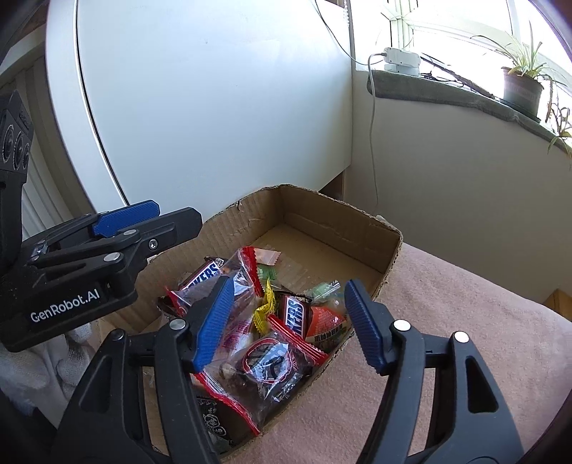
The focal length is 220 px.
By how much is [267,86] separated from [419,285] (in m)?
0.370

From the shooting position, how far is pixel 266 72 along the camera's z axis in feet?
0.999

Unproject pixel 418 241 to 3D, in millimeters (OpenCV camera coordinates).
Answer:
(436, 53, 639)

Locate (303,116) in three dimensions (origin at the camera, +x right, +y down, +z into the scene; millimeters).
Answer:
(35, -231, 425)

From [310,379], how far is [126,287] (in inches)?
4.15

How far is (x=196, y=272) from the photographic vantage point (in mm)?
173

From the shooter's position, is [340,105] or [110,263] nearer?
[110,263]

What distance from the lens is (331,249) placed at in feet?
0.832

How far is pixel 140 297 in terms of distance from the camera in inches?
6.90

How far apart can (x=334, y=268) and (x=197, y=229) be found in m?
0.157

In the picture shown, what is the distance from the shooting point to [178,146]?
9.90 inches

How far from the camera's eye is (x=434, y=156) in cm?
47.7

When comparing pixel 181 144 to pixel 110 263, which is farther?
pixel 181 144

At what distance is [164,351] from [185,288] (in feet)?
0.356

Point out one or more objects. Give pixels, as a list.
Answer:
- dark packet [215,421]

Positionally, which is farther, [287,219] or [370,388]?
[287,219]

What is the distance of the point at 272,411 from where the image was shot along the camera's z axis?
9.5 centimetres

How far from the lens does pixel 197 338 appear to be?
0.219ft
